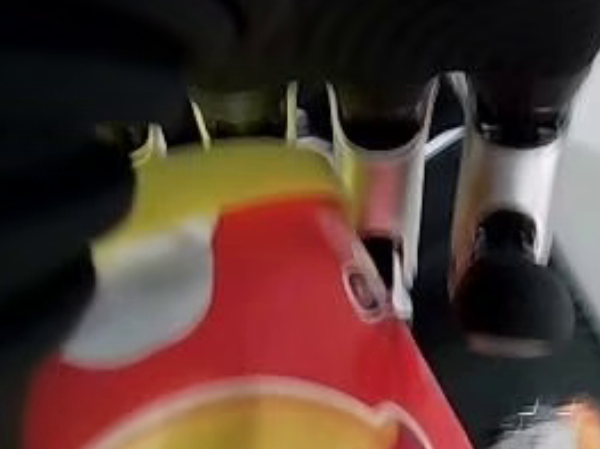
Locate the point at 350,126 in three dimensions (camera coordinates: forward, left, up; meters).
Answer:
(0.143, -0.010, 0.018)

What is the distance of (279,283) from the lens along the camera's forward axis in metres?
0.094

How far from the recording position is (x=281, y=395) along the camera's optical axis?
0.086 metres

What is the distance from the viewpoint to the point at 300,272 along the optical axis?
3.78 inches

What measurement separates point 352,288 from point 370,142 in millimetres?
52

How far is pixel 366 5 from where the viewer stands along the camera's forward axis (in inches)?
3.19

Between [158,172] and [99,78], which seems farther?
[158,172]

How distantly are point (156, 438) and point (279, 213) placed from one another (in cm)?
3.5

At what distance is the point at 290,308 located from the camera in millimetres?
93

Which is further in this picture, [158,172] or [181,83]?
[158,172]

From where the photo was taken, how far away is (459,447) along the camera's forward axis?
0.100 meters

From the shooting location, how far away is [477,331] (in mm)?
133

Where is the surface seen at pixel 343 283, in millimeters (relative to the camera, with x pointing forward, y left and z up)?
(99, -6, -8)

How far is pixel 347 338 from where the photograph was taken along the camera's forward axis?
9.4 centimetres

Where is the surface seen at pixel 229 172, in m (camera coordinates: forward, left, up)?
(0.105, 0.010, 0.007)

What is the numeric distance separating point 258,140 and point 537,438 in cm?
64.7

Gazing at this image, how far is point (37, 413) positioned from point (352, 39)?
57 millimetres

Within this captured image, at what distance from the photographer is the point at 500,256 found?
13.7 cm

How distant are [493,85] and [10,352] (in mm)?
86
